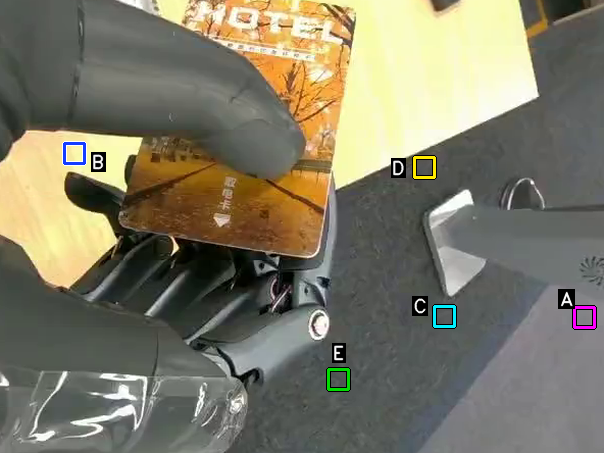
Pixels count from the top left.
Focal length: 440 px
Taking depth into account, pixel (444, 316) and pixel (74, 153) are 154cm apart.
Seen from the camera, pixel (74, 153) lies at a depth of 22cm.
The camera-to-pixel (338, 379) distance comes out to 128cm.
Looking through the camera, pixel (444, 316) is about 158cm away.
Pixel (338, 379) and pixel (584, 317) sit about 164cm from each other.
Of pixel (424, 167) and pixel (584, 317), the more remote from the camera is pixel (584, 317).
